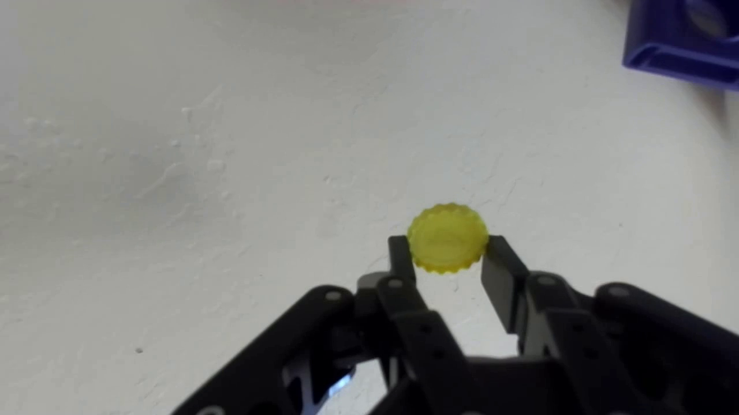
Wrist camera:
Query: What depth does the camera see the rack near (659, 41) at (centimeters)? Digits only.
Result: 15.1
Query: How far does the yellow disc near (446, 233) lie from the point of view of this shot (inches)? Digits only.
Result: 6.7
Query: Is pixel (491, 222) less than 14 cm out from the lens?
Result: no
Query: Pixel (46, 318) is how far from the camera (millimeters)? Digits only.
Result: 167
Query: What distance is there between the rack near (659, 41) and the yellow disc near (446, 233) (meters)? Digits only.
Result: 0.102
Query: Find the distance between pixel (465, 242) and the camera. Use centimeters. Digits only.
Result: 16.9
